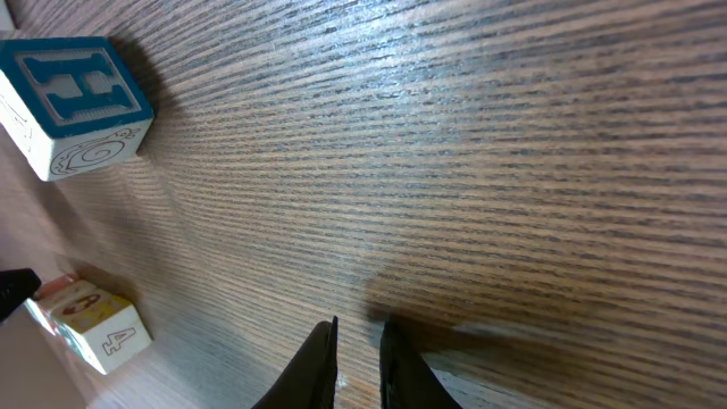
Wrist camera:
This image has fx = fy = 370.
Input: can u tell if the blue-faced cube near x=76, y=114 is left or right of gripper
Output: Left, no doubt.
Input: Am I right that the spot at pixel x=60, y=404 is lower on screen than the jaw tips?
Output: Yes.
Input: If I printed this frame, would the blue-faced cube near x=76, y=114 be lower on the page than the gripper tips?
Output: No.
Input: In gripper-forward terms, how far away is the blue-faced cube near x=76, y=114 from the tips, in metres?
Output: 0.031m along the approach axis.
